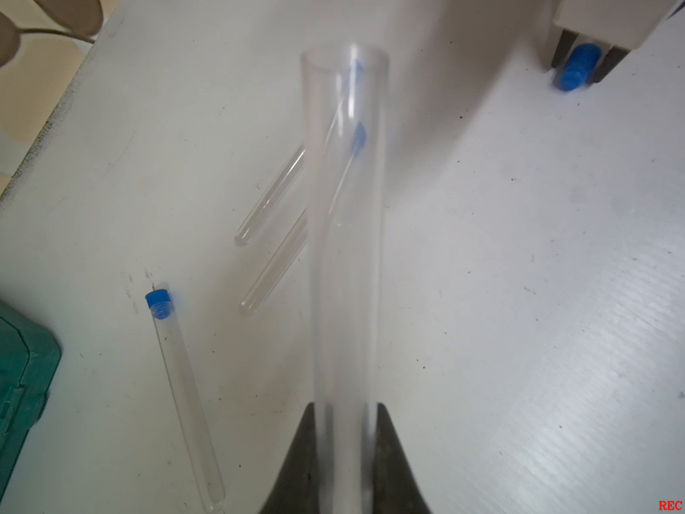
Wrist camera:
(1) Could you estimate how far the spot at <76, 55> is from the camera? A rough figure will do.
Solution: 36 cm
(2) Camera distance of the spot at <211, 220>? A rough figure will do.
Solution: 25 cm
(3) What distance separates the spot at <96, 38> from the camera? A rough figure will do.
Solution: 36 cm
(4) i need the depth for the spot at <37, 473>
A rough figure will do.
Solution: 26 cm
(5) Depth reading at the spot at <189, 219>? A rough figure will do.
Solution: 26 cm
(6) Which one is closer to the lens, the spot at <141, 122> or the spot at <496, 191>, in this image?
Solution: the spot at <496, 191>
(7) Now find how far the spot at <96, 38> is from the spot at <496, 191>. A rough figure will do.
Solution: 50 cm
